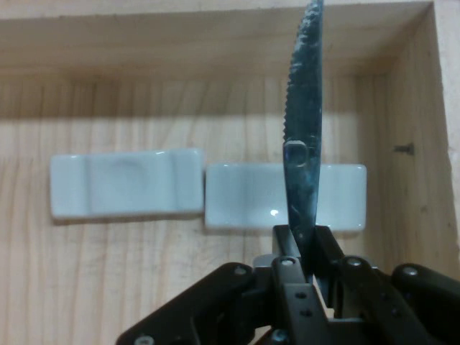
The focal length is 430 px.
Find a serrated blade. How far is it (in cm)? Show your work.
Pixel: (304, 98)
Opposite edges: (283, 133), (321, 134)
Apparent size = √((321 − 283)² + (134 − 133)²) = 38 px
Physical size ≈ 1.5 cm
Depth = focal length × physical size ÷ apparent size = 430 × 1.5 ÷ 38 = 17.0 cm
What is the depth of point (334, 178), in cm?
29.1
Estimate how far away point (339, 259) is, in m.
0.14
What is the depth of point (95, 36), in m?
0.28
